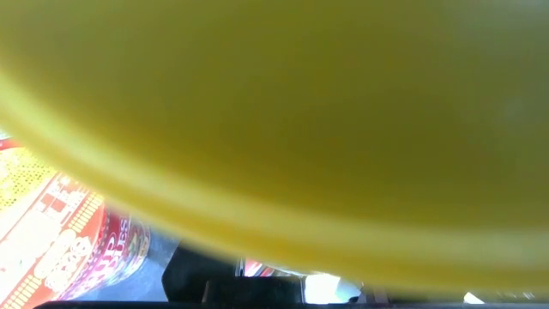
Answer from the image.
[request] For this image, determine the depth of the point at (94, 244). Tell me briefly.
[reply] The camera is 13.2 centimetres from the point at (94, 244).
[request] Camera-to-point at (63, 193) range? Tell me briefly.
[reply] The depth is 14.0 centimetres.
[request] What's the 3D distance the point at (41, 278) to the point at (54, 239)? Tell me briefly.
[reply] 1.7 centimetres or so.
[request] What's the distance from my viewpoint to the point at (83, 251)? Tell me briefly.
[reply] The depth is 13.0 centimetres.
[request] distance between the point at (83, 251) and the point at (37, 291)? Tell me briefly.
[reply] Around 2.3 centimetres, point to point.
